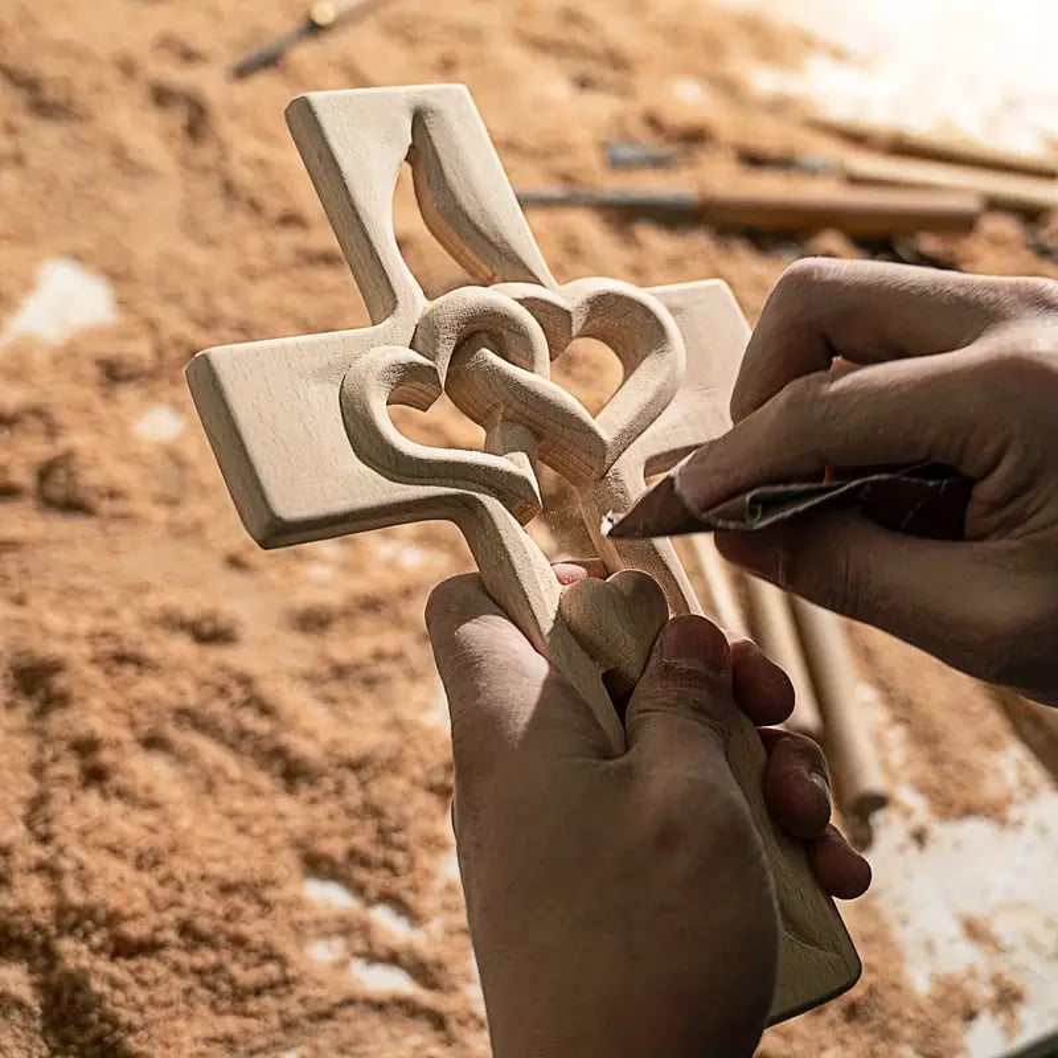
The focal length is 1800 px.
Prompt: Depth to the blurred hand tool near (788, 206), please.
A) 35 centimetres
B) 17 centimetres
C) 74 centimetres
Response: C

